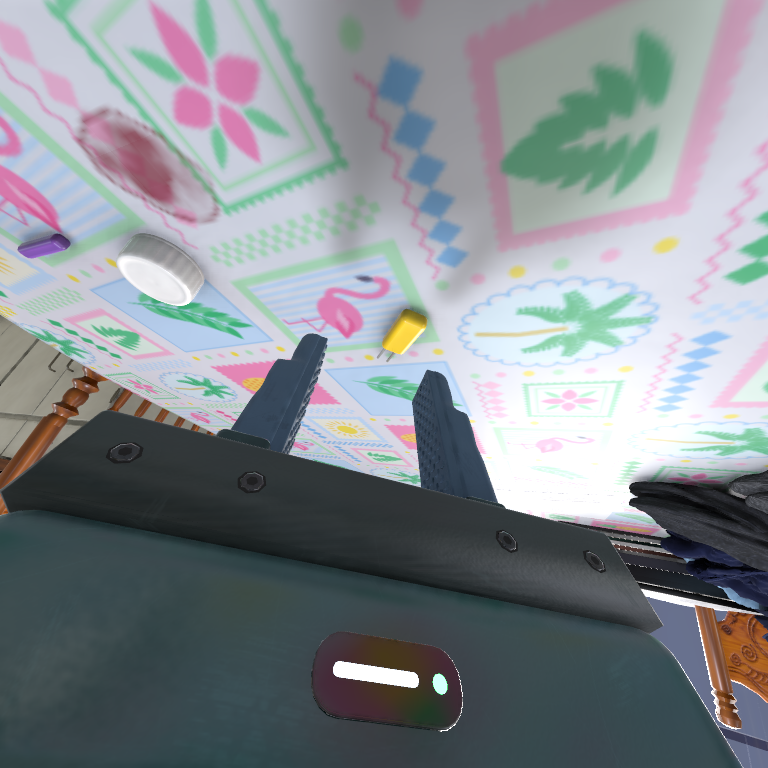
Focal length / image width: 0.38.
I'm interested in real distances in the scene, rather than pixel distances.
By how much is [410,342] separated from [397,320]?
0.019 metres

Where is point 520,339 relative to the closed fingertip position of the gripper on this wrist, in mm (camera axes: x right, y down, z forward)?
(93, -22, 53)

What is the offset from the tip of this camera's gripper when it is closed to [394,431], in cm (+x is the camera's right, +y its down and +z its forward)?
(1.9, 6.6, 25.2)

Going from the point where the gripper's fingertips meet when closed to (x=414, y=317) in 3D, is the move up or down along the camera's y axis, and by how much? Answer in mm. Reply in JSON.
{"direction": "up", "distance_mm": 35}

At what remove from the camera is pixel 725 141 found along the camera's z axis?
4.04 inches

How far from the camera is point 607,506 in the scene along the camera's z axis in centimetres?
51.1

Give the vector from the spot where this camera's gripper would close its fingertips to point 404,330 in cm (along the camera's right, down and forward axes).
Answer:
(1.8, -2.8, 5.0)

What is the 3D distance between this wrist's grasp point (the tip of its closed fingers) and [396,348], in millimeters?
73

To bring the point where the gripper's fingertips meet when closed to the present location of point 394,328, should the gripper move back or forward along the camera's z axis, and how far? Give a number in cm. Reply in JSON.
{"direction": "forward", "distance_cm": 5.3}

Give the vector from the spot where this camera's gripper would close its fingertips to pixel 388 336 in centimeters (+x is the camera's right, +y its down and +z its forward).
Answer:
(0.8, -2.6, 6.2)

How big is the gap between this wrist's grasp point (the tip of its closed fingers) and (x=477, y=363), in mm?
114

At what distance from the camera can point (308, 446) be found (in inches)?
22.02

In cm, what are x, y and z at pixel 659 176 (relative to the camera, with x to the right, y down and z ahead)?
(9.8, -7.4, 11.4)

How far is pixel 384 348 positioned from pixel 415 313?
0.044 meters

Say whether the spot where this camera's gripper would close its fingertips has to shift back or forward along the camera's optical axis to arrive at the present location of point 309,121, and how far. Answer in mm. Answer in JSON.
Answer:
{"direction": "back", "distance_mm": 32}

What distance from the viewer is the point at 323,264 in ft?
0.598

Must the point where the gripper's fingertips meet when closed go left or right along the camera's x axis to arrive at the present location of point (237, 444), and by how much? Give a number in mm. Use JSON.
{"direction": "left", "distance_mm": 23}

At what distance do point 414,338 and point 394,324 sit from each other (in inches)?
0.63

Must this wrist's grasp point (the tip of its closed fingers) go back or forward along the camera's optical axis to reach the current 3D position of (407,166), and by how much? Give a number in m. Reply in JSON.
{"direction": "back", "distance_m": 0.025}

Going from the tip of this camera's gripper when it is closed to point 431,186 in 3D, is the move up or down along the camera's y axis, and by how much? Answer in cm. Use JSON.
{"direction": "up", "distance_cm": 7.6}
